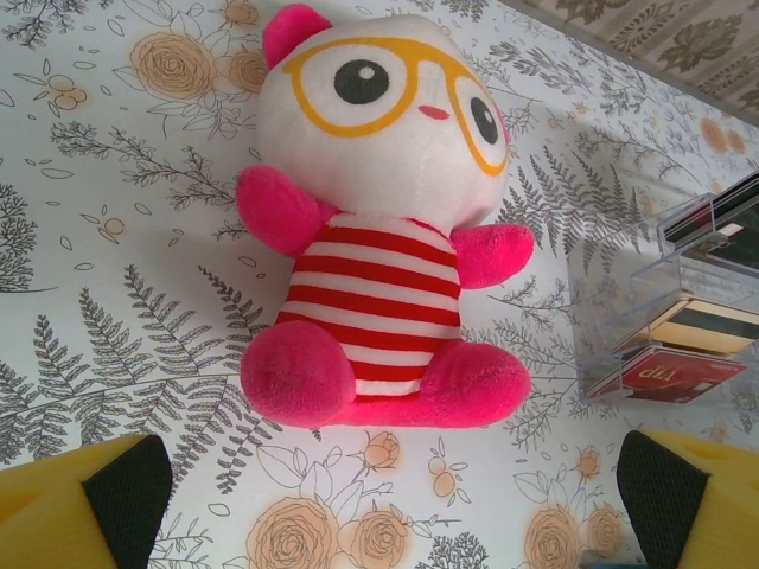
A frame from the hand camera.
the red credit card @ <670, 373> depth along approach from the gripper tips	157 mm.
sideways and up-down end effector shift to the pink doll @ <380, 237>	4 mm left / 10 mm up.
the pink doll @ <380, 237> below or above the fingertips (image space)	Above.
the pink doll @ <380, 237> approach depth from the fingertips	101 mm.
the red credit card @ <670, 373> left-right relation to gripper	Right.
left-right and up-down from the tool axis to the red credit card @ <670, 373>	171 mm right / 97 mm down.
